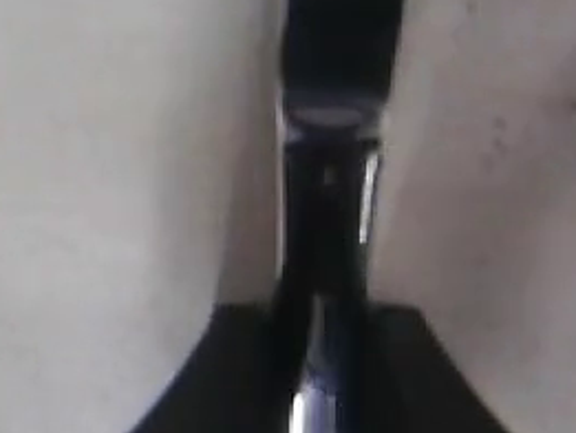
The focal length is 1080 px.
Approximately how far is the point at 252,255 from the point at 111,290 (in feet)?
0.053

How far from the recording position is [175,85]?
0.109m

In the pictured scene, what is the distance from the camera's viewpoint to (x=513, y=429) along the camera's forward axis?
0.411 ft

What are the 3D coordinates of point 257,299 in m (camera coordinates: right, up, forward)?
(-0.003, -0.009, 0.119)

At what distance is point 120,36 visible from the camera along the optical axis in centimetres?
10.7

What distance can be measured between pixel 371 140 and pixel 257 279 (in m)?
0.021

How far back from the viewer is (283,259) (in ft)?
0.378

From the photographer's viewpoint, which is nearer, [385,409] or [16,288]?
[385,409]

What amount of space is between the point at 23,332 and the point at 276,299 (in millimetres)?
29

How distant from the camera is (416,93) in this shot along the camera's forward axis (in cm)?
10.8

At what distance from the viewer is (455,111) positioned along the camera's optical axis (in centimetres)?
10.9

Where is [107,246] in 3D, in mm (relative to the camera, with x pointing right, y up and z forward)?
(-19, -3, 117)

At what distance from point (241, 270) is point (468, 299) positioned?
2.5cm

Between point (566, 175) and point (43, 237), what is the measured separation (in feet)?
0.182

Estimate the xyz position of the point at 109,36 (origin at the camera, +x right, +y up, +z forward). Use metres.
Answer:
(-0.018, 0.018, 0.107)

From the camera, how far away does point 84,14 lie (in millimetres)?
106

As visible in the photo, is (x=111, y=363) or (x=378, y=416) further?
(x=111, y=363)

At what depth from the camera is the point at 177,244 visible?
117 millimetres

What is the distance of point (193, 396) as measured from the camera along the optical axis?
96mm

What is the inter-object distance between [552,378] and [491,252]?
0.056 feet
